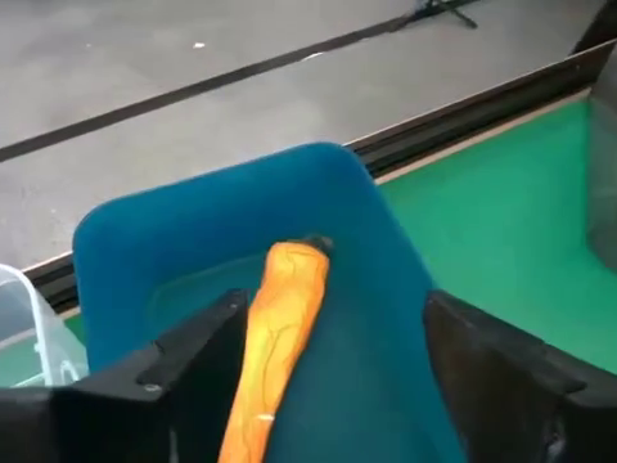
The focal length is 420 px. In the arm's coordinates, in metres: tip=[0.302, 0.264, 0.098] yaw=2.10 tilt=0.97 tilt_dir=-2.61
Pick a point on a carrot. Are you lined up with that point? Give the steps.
Carrot: at (277, 327)
Spot straight below the gripper: (323, 412)
Offset right in the picture: about -0.022 m
Offset up in the picture: about 0.031 m
Picture right, in the arm's axes = (cos(yaw), sin(yaw)) = (cos(2.10), sin(2.10)) = (-0.505, 0.863)
Picture up, in the arm's axes = (-sin(yaw), cos(yaw)) = (-0.863, -0.505)
Move = offset right * picture right + offset up * picture up = -0.022 * (-0.505, 0.863) + 0.031 * (-0.863, -0.505) = (-0.016, -0.035) m
New position = tip + move = (0.302, 0.264) + (-0.016, -0.035) = (0.286, 0.229) m
Length of the move = sqrt((-0.016)^2 + (-0.035)^2) = 0.038 m
Lined up (within 0.02 m)? 0.038 >= 0.02, so no
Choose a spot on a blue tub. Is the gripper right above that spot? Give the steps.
Blue tub: at (207, 257)
Spot straight below the gripper: (323, 412)
Offset right in the picture: about -0.065 m
Offset up in the picture: about 0.082 m
Picture right, in the arm's axes = (cos(yaw), sin(yaw)) = (cos(2.10), sin(2.10)) = (-0.505, 0.863)
Picture up, in the arm's axes = (-sin(yaw), cos(yaw)) = (-0.863, -0.505)
Move = offset right * picture right + offset up * picture up = -0.065 * (-0.505, 0.863) + 0.082 * (-0.863, -0.505) = (-0.038, -0.098) m
New position = tip + move = (0.302, 0.264) + (-0.038, -0.098) = (0.264, 0.166) m
Length of the move = sqrt((-0.038)^2 + (-0.098)^2) = 0.105 m
Lined up (within 0.02 m)? 0.105 >= 0.02, so no
